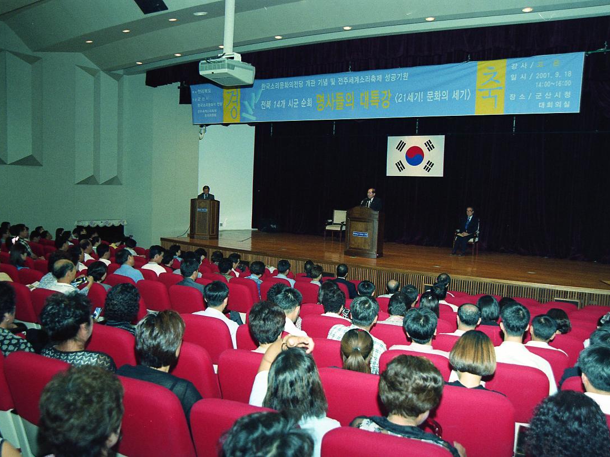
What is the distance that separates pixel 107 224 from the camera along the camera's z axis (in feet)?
36.3

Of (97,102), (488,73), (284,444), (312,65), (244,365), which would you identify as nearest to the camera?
(284,444)

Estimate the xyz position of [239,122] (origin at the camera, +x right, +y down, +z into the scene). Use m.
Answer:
(-1.32, -2.14, 10.02)

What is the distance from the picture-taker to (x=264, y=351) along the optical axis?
2.55 metres

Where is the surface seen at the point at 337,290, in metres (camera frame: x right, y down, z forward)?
(0.25, 0.48, 3.81)

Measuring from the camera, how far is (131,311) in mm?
2848

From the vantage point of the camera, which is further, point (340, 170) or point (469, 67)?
point (340, 170)

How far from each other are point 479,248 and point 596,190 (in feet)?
8.67

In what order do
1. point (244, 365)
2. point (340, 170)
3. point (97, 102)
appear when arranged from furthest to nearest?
point (340, 170) > point (97, 102) > point (244, 365)

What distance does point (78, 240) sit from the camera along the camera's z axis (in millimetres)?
8149

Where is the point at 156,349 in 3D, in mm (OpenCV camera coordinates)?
(-628, 514, 2088)

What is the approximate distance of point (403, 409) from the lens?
5.49ft

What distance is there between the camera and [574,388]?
7.66 ft

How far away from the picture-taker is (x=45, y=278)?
3972 mm

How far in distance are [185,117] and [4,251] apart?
6518 millimetres

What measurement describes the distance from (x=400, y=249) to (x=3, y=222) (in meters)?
7.85

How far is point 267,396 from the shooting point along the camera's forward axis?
63.7 inches

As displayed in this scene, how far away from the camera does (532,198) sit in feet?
36.4

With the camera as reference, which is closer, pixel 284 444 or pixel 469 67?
pixel 284 444

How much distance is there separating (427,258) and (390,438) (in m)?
8.59

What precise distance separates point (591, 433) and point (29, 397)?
2001mm

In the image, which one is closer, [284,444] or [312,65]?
[284,444]

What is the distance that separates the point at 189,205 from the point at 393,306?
9028 mm
